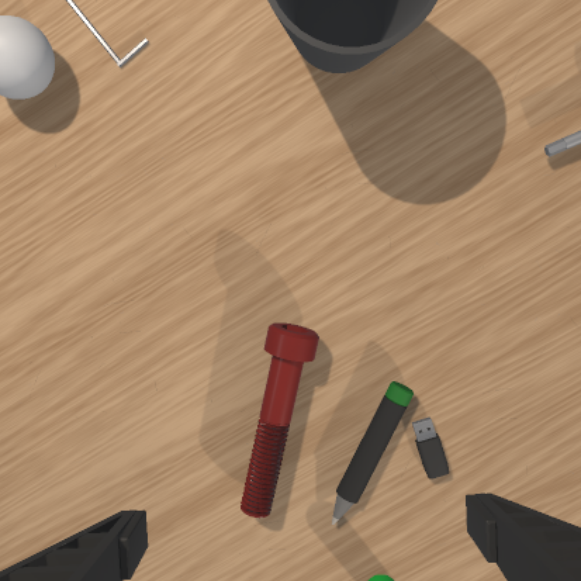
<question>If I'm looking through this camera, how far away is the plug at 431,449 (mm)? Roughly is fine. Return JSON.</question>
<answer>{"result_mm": 380}</answer>
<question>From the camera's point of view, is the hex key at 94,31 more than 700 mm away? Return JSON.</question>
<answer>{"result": false}</answer>
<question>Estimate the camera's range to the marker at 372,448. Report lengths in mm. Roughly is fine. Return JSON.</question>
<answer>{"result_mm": 375}</answer>
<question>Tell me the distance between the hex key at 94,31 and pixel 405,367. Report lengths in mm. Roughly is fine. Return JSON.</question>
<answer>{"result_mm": 271}</answer>
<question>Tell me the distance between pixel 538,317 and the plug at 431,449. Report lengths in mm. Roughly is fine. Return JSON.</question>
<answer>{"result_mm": 104}</answer>
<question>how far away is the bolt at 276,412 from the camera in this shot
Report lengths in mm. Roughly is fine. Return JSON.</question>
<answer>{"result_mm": 363}</answer>
